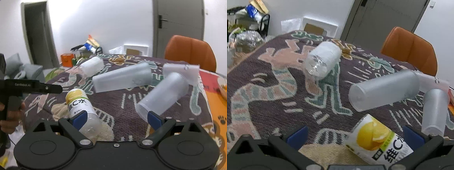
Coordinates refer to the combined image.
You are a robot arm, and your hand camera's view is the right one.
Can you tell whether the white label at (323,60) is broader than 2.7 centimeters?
Yes.
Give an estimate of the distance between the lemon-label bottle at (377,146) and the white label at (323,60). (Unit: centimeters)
20.0 centimeters.
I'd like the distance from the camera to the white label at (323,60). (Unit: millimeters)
290 millimeters.
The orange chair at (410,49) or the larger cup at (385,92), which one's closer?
The larger cup.
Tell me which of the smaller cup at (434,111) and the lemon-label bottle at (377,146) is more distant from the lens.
The smaller cup.
